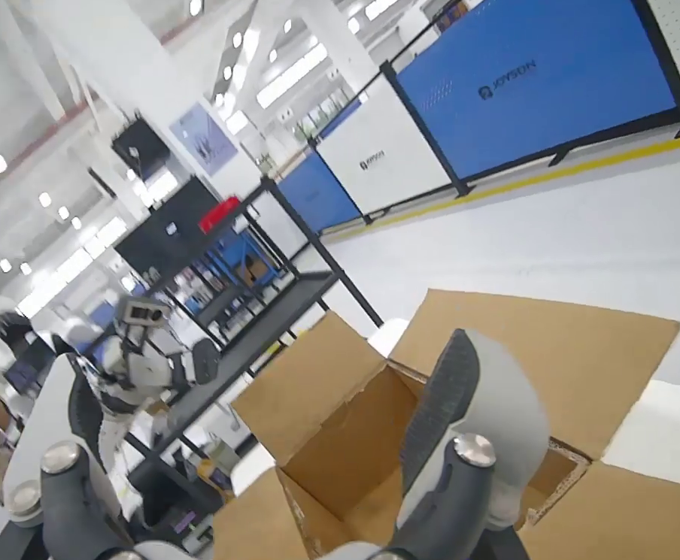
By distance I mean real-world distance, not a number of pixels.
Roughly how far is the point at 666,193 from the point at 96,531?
2217 millimetres

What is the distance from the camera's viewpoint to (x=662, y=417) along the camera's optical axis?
0.417m

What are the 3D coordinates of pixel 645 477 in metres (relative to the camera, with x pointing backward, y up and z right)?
(-0.228, -0.119, 0.184)

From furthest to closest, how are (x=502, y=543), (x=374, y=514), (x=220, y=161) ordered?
1. (x=220, y=161)
2. (x=374, y=514)
3. (x=502, y=543)

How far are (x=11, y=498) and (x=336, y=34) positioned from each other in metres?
5.929

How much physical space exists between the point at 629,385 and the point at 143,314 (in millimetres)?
504

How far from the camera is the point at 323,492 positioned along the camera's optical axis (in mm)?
522

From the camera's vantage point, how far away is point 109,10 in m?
2.768

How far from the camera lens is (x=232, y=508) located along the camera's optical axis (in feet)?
1.489

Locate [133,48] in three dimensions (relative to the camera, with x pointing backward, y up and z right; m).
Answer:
(-2.856, 1.932, -1.699)

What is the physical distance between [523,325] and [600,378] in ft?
0.305

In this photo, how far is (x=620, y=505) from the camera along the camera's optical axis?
22.1 centimetres

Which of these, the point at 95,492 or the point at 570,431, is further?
the point at 570,431

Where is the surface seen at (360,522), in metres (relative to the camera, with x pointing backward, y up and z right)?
(-0.514, -0.358, 0.031)

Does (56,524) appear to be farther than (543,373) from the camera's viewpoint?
No

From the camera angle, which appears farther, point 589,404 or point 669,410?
point 669,410

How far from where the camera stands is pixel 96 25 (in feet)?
8.964

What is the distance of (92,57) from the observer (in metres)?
2.737

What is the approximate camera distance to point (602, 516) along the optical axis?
223mm

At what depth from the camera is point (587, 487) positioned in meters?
0.250

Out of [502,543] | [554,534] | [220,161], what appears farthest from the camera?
[220,161]

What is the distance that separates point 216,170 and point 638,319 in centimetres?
325.6

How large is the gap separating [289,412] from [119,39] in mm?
3608
